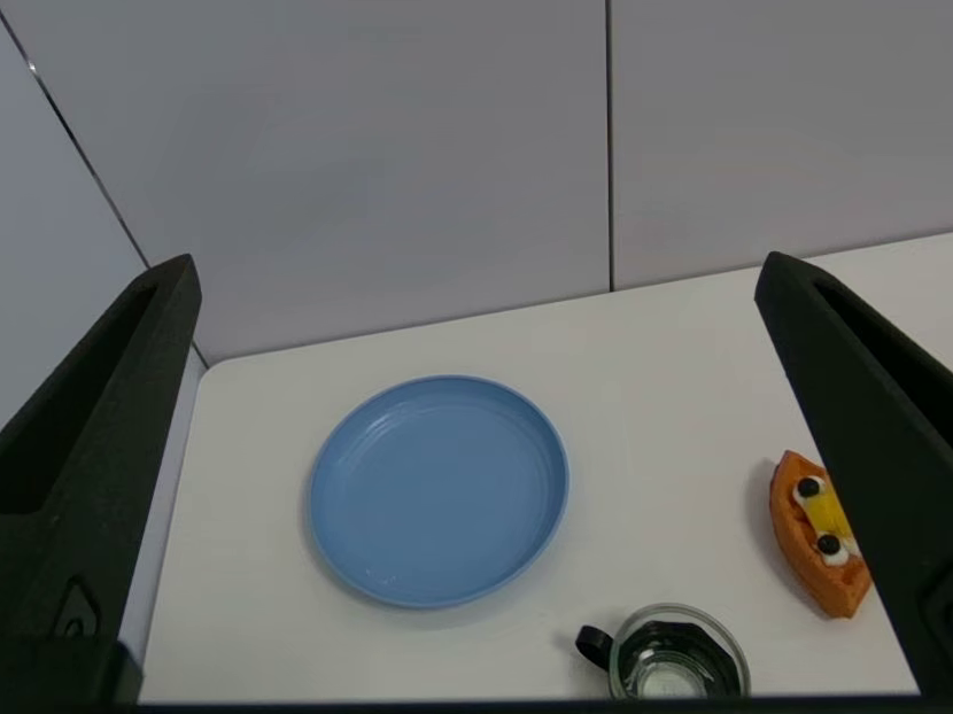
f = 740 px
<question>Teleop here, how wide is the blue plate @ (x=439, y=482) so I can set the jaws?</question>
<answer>19.8 centimetres</answer>
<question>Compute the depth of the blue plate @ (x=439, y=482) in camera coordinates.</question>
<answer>58.1 centimetres</answer>
